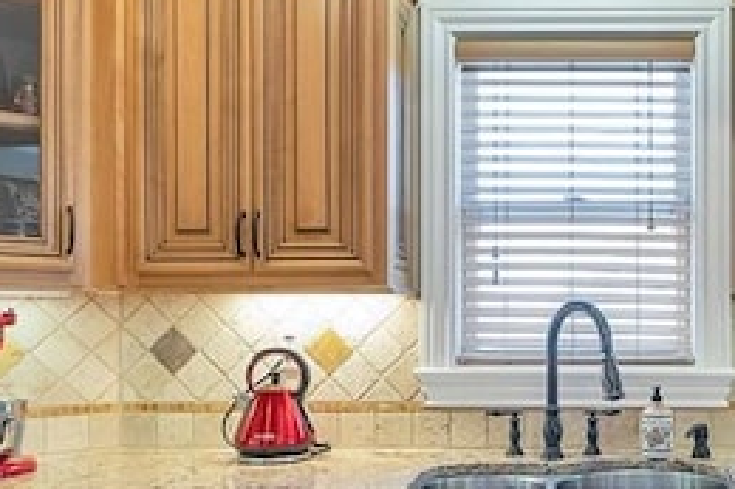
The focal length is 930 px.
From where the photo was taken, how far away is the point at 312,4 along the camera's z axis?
2576 millimetres

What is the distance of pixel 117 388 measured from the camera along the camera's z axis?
2.94 metres

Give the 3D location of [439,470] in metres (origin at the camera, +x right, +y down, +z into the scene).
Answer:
(0.19, 0.61, 2.48)

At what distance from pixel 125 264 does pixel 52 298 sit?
412 mm

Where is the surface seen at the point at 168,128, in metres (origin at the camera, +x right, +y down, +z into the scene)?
(-0.49, -0.29, 2.63)

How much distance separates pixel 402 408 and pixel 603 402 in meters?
0.59

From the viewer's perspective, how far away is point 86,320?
295 cm

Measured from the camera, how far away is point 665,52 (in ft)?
8.83

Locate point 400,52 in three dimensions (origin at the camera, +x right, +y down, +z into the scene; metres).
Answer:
(0.10, -0.51, 2.63)

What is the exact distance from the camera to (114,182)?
8.66 feet

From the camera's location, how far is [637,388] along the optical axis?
2599 millimetres

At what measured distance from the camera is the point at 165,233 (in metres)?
2.61

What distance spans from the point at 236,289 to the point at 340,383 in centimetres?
45

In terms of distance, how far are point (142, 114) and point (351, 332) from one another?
0.80 m

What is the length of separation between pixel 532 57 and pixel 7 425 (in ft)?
5.57

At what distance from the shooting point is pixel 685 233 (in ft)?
8.75

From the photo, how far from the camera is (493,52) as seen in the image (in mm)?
2818

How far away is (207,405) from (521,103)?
4.21 ft
